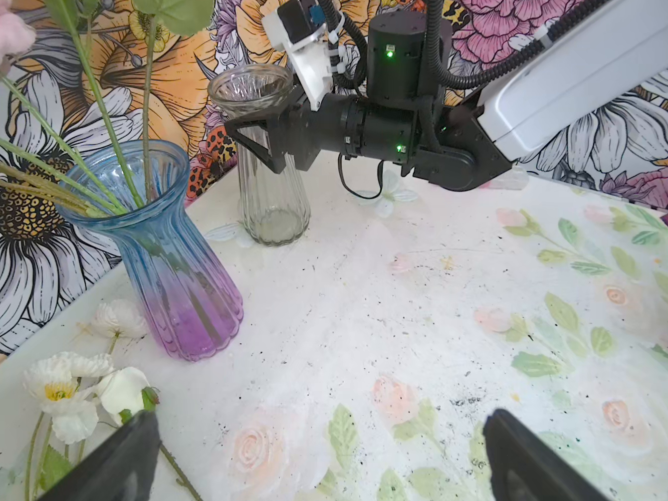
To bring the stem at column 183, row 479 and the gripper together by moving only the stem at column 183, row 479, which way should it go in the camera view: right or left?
right

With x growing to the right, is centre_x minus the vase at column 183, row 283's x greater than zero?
yes

